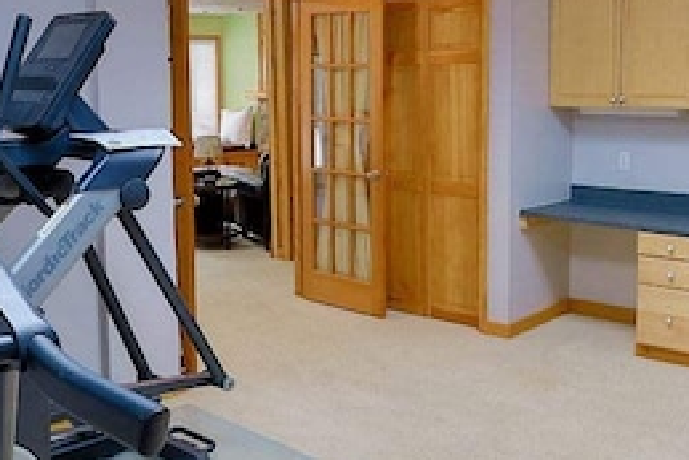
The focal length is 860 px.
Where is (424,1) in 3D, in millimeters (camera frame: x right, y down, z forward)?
(483, -1365, 4993)

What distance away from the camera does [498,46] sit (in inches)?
181

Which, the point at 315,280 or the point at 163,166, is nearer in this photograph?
the point at 163,166

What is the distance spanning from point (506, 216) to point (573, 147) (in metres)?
0.76

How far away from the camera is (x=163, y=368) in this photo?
13.1 feet

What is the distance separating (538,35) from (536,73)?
21 centimetres

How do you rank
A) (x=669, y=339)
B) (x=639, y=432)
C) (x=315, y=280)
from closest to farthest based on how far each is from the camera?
(x=639, y=432) → (x=669, y=339) → (x=315, y=280)

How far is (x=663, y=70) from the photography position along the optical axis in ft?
14.2

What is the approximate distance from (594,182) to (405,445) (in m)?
2.32

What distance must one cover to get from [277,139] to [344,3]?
4.83ft

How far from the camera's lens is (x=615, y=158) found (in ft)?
16.2

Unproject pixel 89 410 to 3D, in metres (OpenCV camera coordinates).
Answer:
(-0.31, 0.22, 1.12)

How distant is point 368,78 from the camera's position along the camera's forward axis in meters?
5.17

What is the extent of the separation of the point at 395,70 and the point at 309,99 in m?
0.63

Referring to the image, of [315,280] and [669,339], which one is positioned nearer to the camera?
[669,339]

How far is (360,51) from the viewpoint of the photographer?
17.1ft

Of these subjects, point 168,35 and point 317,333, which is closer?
point 168,35

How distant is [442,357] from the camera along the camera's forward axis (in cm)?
454

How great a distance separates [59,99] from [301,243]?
307cm

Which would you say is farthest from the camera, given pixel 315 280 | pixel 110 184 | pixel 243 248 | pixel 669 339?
pixel 243 248

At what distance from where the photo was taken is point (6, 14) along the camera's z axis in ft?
11.0

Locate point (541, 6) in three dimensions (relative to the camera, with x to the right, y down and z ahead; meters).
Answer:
(1.12, -1.27, 4.69)

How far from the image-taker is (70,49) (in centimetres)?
280
